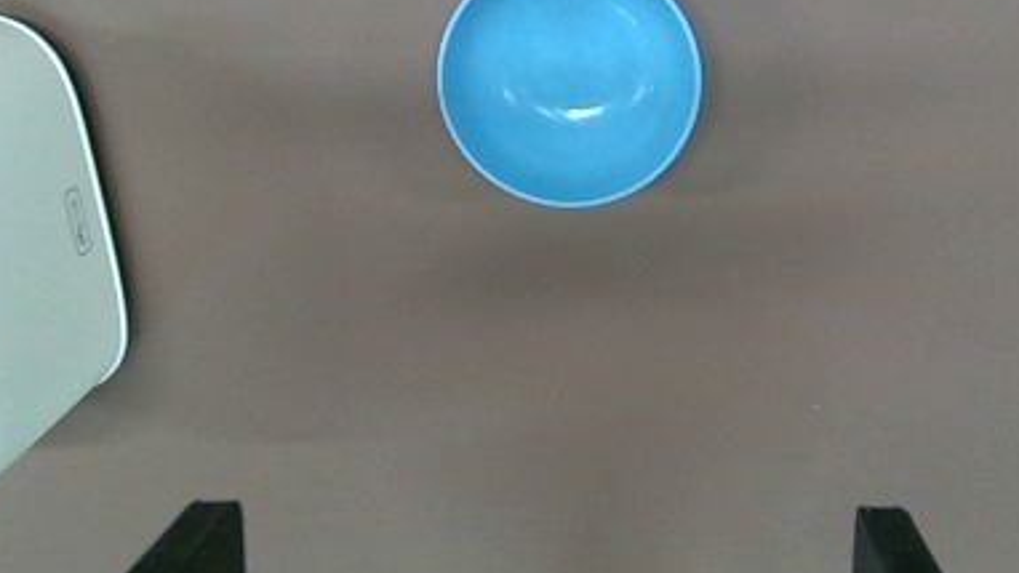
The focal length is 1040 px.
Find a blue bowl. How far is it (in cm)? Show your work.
Position in the image: (566, 54)
Endpoints: (438, 78), (700, 78)
Size in the image = 700 - 438 = 262 px
Real size ≈ 13.5 cm
Depth = focal length · real size / size in the image = 1040 · 13.5 / 262 = 53.6 cm
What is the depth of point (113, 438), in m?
0.65
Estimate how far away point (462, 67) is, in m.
0.54
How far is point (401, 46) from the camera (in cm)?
57.2
